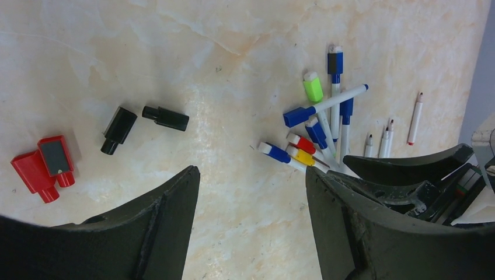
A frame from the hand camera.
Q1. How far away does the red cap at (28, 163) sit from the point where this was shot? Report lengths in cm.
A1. 15.2 centimetres

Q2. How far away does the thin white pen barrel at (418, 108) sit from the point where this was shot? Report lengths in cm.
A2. 40.1 centimetres

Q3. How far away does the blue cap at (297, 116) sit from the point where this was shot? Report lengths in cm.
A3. 25.7 centimetres

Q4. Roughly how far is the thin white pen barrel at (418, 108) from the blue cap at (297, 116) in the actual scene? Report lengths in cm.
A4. 26.5 centimetres

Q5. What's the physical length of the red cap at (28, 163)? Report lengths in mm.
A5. 35 millimetres

